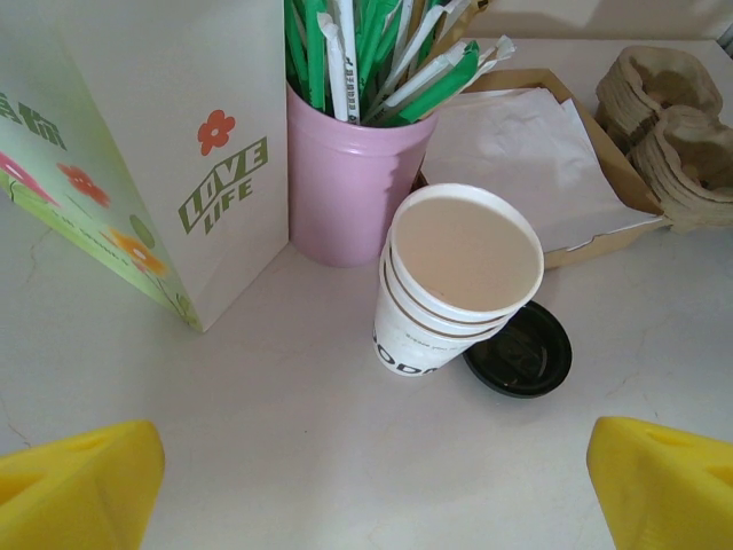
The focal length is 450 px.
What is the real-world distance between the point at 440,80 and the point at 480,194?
0.069 metres

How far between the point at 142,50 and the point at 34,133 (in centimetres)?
8.1

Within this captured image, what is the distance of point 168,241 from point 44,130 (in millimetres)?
74

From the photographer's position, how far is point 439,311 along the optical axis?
0.773ft

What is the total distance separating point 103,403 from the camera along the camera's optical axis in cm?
31.1

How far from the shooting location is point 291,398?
1.096 ft

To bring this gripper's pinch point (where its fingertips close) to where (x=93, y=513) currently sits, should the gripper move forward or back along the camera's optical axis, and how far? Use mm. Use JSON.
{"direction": "back", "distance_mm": 20}

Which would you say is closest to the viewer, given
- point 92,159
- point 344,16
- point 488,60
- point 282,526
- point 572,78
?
point 92,159

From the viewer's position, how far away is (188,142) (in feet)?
0.715

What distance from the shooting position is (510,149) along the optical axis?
0.462 m

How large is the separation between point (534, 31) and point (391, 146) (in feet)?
1.603

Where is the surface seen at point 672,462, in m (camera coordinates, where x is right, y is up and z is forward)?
(0.048, -0.030, 0.070)

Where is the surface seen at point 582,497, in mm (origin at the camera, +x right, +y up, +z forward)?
(160, -166, 331)

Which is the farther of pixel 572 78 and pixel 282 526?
pixel 572 78

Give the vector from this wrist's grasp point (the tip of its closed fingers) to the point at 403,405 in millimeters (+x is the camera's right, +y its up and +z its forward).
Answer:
(26, -65, 251)

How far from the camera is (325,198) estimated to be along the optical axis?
32.6 centimetres

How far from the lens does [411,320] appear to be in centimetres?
25.7

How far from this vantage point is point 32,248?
14.17 inches

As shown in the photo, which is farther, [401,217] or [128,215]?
[401,217]

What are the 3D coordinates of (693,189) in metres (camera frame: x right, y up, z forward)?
(0.293, 0.076, 0.400)

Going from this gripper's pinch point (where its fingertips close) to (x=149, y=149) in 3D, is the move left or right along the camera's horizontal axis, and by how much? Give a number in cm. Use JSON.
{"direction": "left", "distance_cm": 9.7}

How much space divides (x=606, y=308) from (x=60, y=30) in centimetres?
43.9

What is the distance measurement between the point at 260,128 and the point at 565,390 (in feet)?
1.019

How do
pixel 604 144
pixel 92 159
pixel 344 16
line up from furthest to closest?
pixel 604 144, pixel 344 16, pixel 92 159

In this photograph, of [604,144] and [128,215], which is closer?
[128,215]

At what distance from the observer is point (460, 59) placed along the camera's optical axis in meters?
0.226

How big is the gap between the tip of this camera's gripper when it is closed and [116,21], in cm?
15.3
